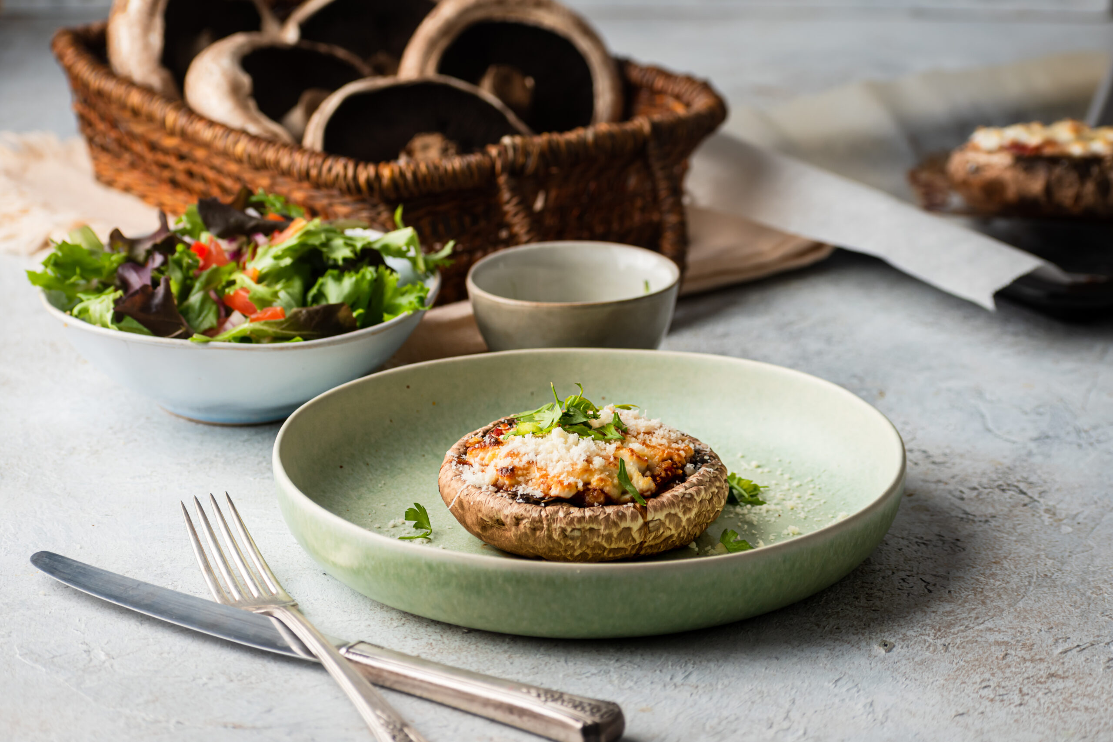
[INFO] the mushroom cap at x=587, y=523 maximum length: 9.1 cm.
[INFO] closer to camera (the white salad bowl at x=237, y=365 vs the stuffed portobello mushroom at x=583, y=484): The stuffed portobello mushroom.
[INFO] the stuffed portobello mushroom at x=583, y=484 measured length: 9.9 cm.
